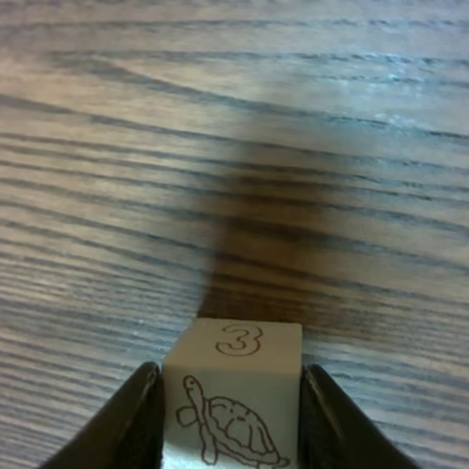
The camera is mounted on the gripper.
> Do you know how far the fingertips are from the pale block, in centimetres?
0.7 cm
